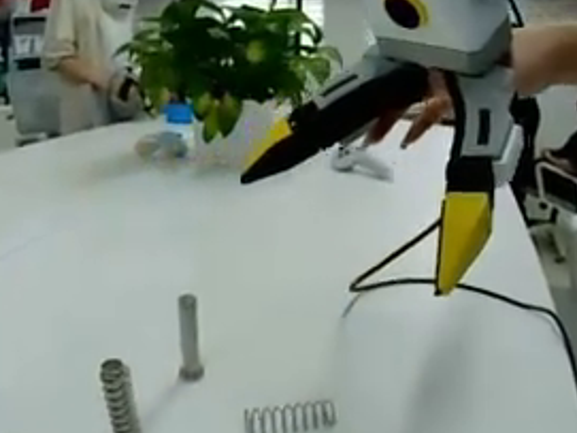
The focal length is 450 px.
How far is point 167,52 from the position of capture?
74.2cm

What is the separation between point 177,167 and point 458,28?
2.278 ft

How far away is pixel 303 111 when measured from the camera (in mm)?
285

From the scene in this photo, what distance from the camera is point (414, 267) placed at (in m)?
0.460

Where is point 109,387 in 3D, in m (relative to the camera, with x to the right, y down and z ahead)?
(-0.087, 0.081, 0.195)

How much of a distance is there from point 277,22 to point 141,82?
0.915 feet

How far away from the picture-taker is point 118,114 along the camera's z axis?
151.8 cm

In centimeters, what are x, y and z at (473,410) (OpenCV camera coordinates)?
(12.1, 12.3, 25.5)

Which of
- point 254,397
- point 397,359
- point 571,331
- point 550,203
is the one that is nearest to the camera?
point 254,397

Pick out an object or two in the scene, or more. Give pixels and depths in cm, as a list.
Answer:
- potted plant (231,58): 72.5 cm
- bare pin (188,338): 26.5 cm

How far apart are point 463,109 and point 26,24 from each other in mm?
5665

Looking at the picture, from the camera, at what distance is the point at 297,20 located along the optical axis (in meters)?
0.724

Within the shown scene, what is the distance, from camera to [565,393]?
10.46 inches

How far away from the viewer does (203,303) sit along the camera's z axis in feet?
1.204

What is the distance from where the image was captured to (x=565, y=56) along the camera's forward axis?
24.9cm

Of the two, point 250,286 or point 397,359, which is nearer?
point 397,359

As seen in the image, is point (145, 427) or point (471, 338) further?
point (471, 338)

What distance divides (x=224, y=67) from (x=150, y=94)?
0.184m
